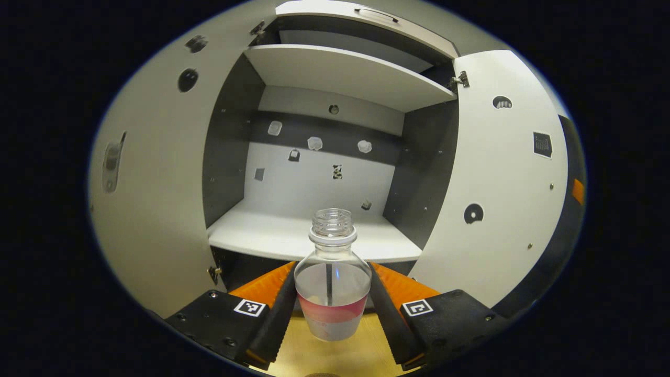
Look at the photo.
Query: How far into the scene is the uncapped bottle seen at column 331, row 286, counting from the camera in inches?
Result: 3.8 inches.
Query: At what distance from the camera does pixel column 203, row 263 appear in inches?
Result: 7.9 inches.
Query: How far does the camera sit from the open cabinet seen at column 279, row 231 in inches?
Result: 13.1 inches.
Query: Checking: how far is pixel column 203, row 263 from the open cabinet seen at column 279, row 231 in inches?
Result: 7.1 inches.
Query: Is pixel column 351, row 231 located more distant from the camera compared to pixel column 477, row 162? (yes/no)
Result: No.
